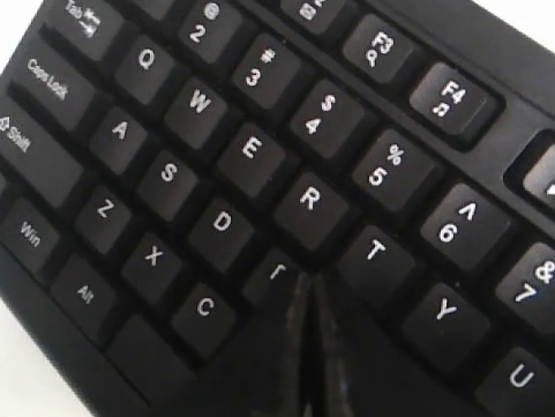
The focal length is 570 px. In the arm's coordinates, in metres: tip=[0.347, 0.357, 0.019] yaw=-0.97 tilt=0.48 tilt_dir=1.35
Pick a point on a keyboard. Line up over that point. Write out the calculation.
Keyboard: pixel (227, 110)
Spot straight below the gripper: (324, 329)
Error right in the picture ≈ -0.026 m
Error up in the picture ≈ 0.051 m
Picture right, in the arm's axes = (cos(yaw), sin(yaw)) = (cos(-0.97), sin(-0.97)) = (0.565, -0.825)
Picture up, in the arm's axes = (-sin(yaw), cos(yaw)) = (0.825, 0.565)
Move = error right × picture right + error up × picture up = -0.026 × (0.565, -0.825) + 0.051 × (0.825, 0.565) = (0.027, 0.050) m
Goal = tip + move = (0.347, 0.357) + (0.027, 0.050) = (0.374, 0.407) m
Length of the move = √(0.027² + 0.050²) = 0.057 m
Already lined up (within 0.02 m)? 0.057 ≥ 0.02, so no
